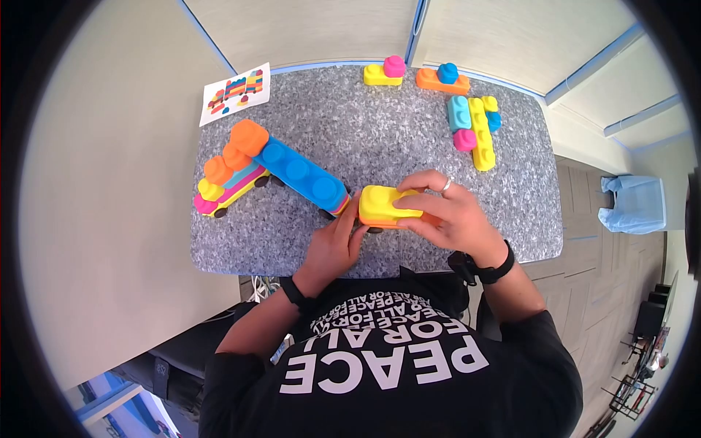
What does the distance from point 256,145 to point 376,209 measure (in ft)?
0.61

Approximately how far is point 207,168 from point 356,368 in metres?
0.38

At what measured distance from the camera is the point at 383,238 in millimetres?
444

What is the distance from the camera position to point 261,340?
32.6 centimetres

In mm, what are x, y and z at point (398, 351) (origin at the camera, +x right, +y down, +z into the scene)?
(43, 147, 226)

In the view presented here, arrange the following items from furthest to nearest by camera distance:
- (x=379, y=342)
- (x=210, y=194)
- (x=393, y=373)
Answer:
(x=210, y=194) → (x=379, y=342) → (x=393, y=373)

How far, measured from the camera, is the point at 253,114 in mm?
462

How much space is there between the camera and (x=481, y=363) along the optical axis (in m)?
0.19

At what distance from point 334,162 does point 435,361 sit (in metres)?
0.40

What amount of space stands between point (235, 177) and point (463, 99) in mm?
509

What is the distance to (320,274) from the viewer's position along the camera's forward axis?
0.37m

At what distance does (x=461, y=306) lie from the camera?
1.663 feet

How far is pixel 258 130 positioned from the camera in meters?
0.26

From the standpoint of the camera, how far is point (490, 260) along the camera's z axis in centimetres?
29.2

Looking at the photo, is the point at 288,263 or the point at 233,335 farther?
the point at 288,263

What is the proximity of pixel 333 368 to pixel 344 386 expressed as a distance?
2.8 centimetres

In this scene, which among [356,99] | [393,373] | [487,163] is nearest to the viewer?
[393,373]

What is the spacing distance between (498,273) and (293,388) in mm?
323

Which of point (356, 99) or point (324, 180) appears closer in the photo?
point (324, 180)

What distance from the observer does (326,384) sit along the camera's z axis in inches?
7.35

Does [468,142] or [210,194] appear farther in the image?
[468,142]

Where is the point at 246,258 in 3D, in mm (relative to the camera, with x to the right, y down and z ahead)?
(-252, 77, 442)

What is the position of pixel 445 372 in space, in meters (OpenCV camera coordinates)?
(0.089, 0.158, 0.189)
